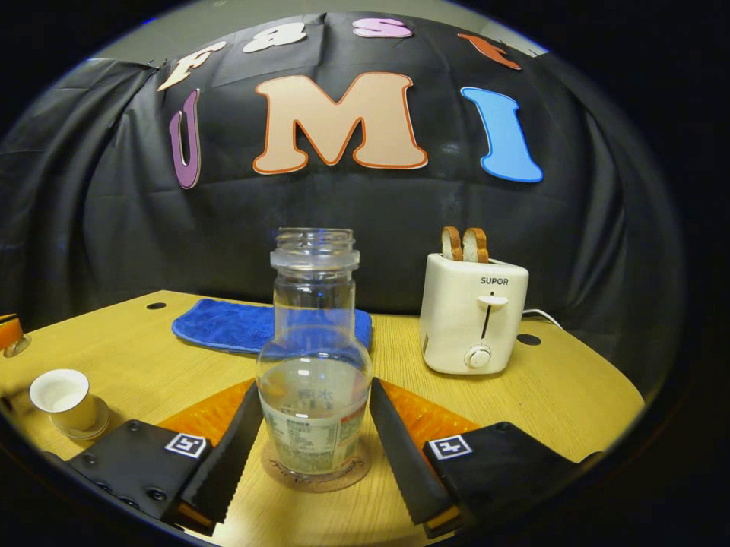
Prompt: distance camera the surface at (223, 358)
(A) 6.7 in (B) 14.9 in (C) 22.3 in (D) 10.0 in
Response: D

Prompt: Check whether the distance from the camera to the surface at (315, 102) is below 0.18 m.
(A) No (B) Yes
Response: A

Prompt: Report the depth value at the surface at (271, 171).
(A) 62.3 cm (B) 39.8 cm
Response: B

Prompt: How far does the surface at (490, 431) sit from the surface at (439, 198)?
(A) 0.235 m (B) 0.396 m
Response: B

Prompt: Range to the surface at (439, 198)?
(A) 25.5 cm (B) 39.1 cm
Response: B

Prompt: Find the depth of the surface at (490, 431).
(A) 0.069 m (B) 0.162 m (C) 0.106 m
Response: A

